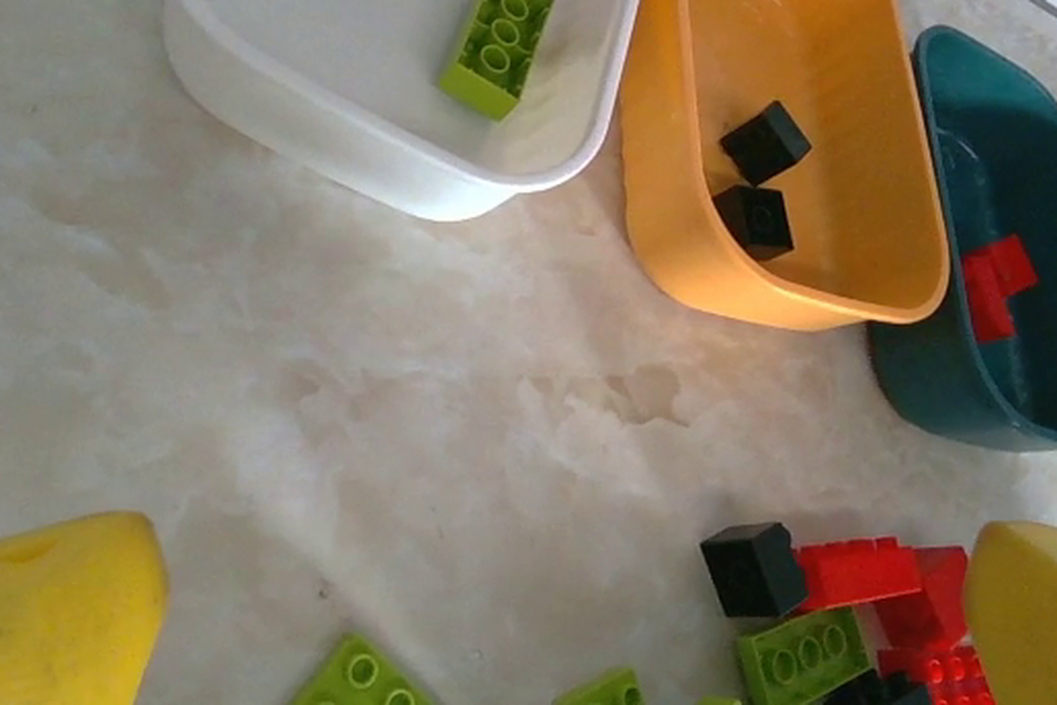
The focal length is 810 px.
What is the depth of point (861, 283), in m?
0.421
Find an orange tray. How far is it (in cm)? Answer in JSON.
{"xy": [765, 7], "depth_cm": 48.5}
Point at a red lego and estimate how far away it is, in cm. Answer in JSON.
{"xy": [861, 570], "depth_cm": 34.0}
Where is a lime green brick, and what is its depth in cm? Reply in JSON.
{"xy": [797, 662], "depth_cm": 33.0}
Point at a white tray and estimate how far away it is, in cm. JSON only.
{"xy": [310, 48], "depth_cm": 31.7}
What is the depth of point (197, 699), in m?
0.229
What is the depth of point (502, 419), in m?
0.311
